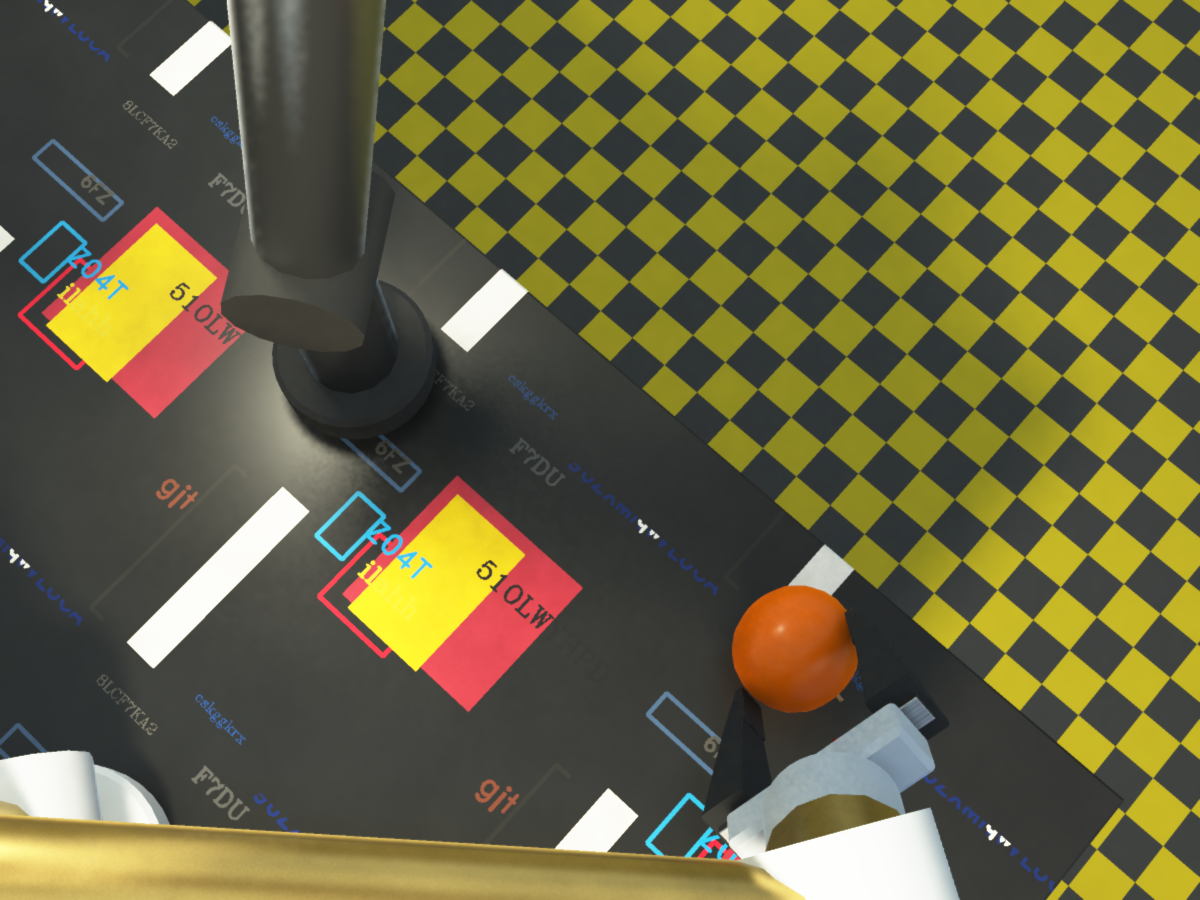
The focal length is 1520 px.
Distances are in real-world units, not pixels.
est. distance point (64, 775) to point (842, 751)	1.4ft
est. distance point (1176, 517) to point (1194, 384)	0.6ft
est. distance point (956, 495) to point (1198, 771)	1.4ft
farther object (point (64, 775) | point (1198, 771))	point (1198, 771)
measured depth of point (1194, 384)	6.3ft
